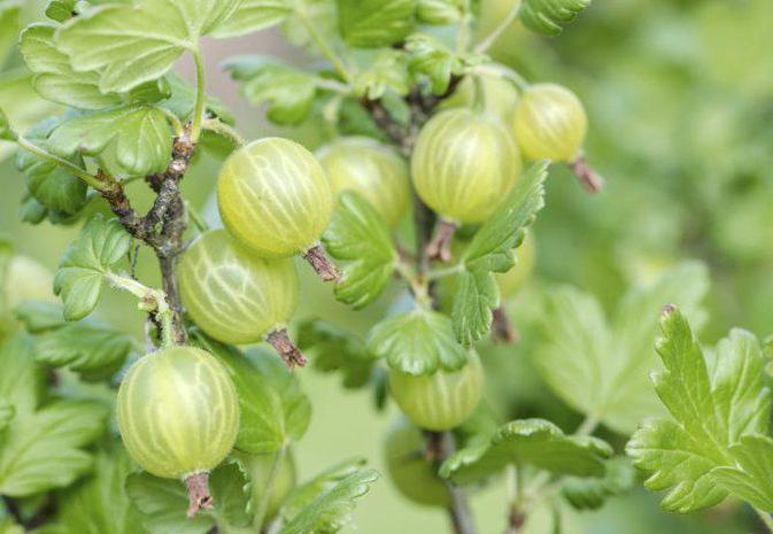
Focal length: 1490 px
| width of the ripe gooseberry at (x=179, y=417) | 0.018 metres. |
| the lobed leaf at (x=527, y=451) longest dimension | 0.028 metres. |
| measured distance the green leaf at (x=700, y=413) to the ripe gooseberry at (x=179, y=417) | 0.079 metres. |
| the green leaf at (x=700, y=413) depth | 0.228 metres. |
